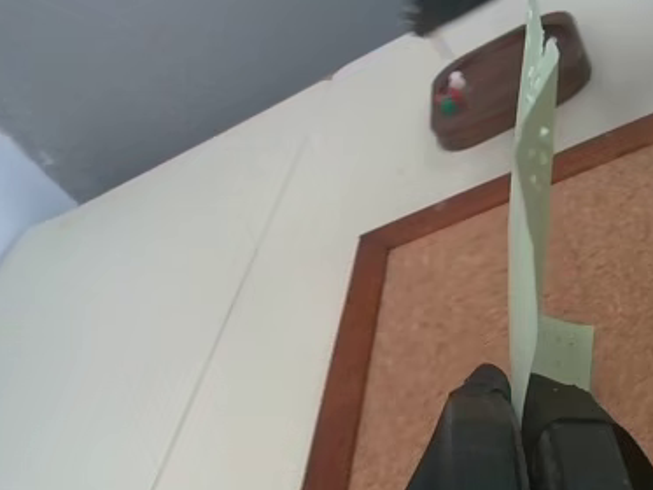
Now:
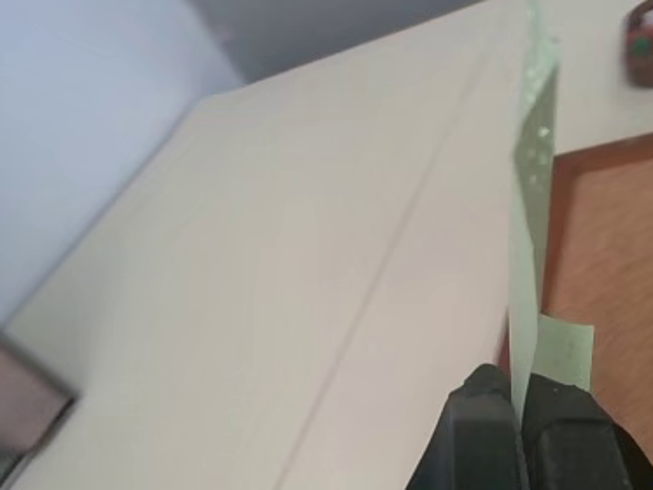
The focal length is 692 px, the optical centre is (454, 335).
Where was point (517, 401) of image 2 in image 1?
on the gripper
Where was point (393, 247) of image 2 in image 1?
[209, 361]
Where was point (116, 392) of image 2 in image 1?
out of view
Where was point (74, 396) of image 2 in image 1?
out of view
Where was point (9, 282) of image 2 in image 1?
out of view
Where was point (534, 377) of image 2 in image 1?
on the gripper
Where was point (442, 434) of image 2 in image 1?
on the gripper
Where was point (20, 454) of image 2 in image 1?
out of view
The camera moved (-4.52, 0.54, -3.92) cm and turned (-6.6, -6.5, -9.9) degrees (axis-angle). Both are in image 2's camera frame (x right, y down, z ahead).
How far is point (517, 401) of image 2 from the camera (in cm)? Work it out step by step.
Same point in image 1: it moves with the camera, so can't triangulate
Depth ≈ 8.3 cm
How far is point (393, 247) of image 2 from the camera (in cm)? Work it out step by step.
Same point in image 1: (209, 361)
Lens distortion: small
With the camera's turn undone = (209, 361) rotated by (6.6, 6.5, 9.9) degrees = (299, 247)
Parallax in x = 299 - 393 = -94 px
Pixels from centre = 299 - 454 = -155 px
Depth = (focal length · move right - pixels from centre · move ahead) / parallax = (692 · (-4.52) - (-155) · (-3.92)) / (-94) = (-3127.84 - 607.6) / (-94) = -3735.44 / (-94) = 39.7 cm
